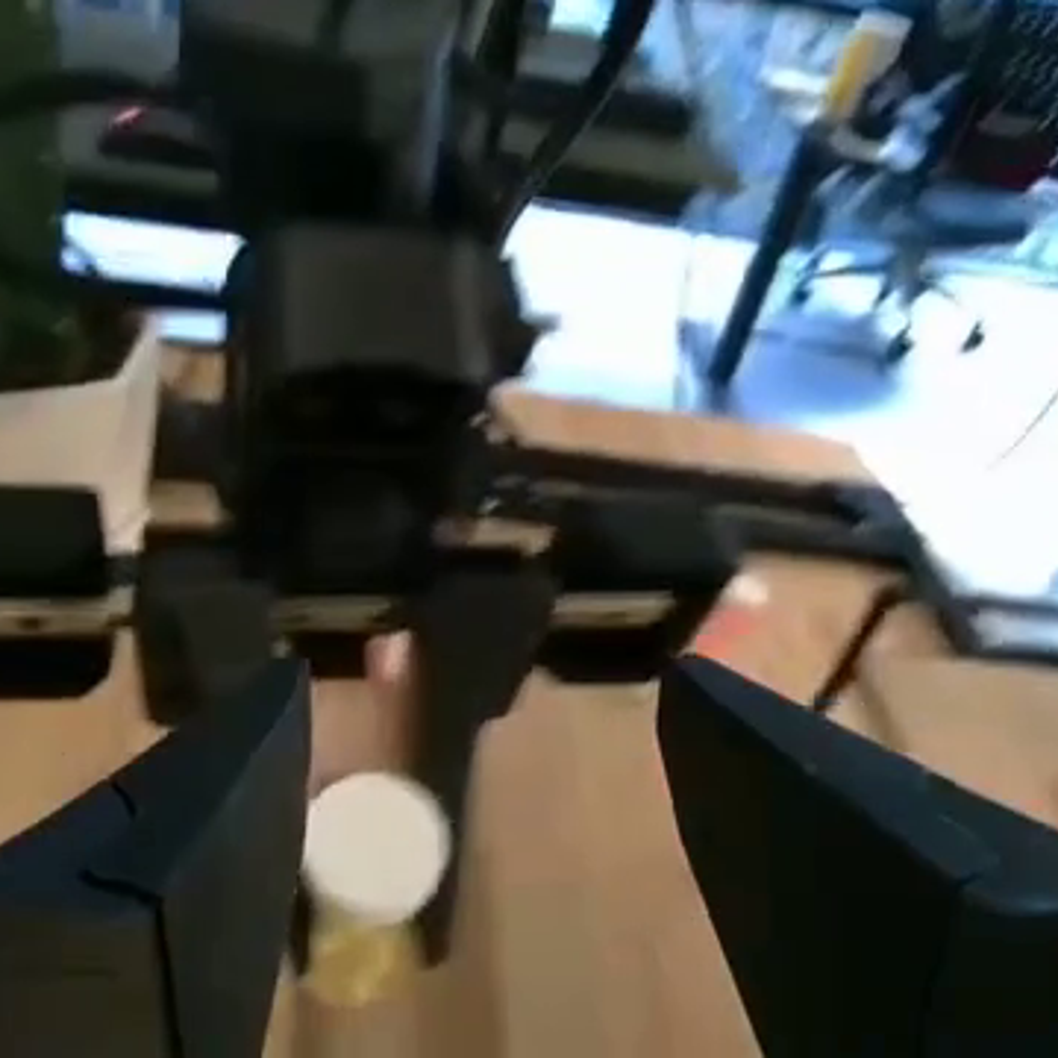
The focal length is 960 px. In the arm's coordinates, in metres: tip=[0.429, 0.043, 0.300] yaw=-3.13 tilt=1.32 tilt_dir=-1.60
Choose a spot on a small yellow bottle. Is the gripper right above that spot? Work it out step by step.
Small yellow bottle: at (374, 862)
Going straight down, the gripper lands: below the image
Error right in the image ~ -0.006 m
Error up in the image ~ 0.024 m
Image right, in the arm's axes = (cos(yaw), sin(yaw)) = (cos(-3.13), sin(-3.13)) = (-1.000, -0.012)
Image up, in the arm's axes = (-sin(yaw), cos(yaw)) = (0.012, -1.000)
Move = error right * image right + error up * image up = -0.006 * (-1.000, -0.012) + 0.024 * (0.012, -1.000) = (0.006, -0.024) m
Goal = tip + move = (0.429, 0.043) + (0.006, -0.024) = (0.435, 0.019) m
Length of the move = sqrt(0.006**2 + (-0.024)**2) = 0.025 m
Lined up (within 0.02 m)? 0.025 >= 0.02, so no
